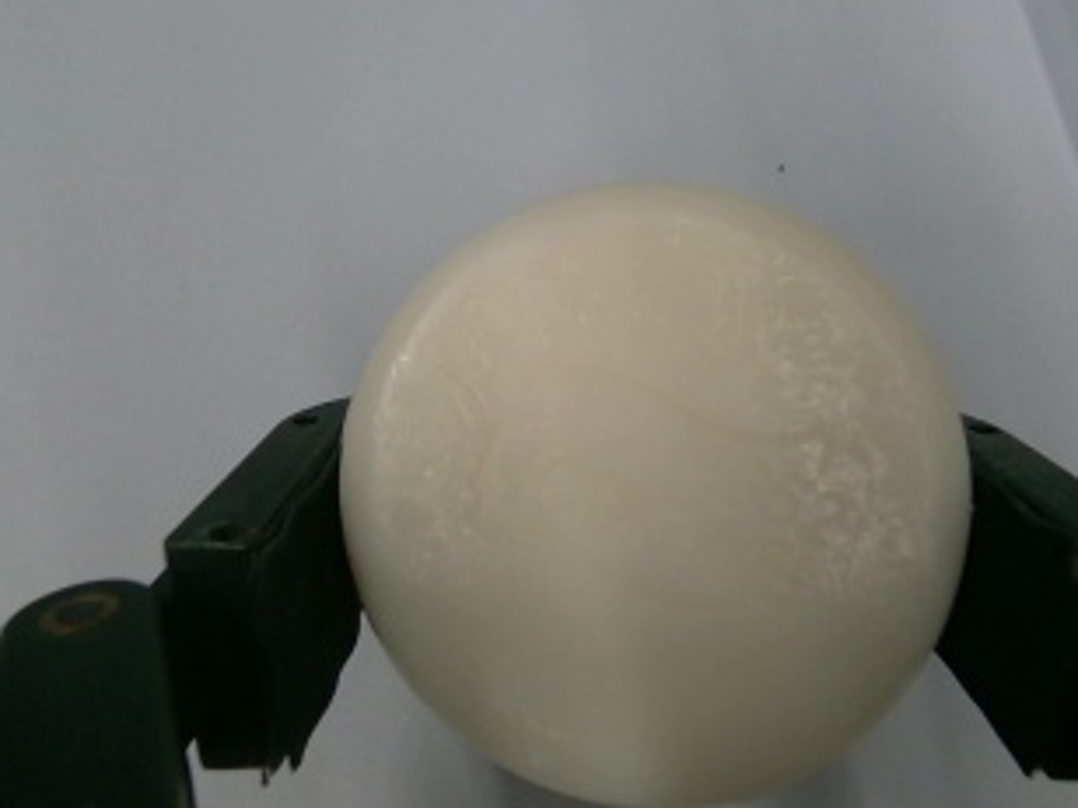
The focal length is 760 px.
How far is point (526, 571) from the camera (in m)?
0.072
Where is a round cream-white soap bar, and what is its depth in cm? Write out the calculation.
Location: (656, 463)
Edge pixels: (344, 494), (967, 494)
Apparent size = 967 - 344 = 623 px
True size ≈ 6.0 cm
Depth = focal length × true size / apparent size = 760 × 6.0 / 623 = 7.3 cm
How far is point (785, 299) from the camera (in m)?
0.073
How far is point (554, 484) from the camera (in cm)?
7.2
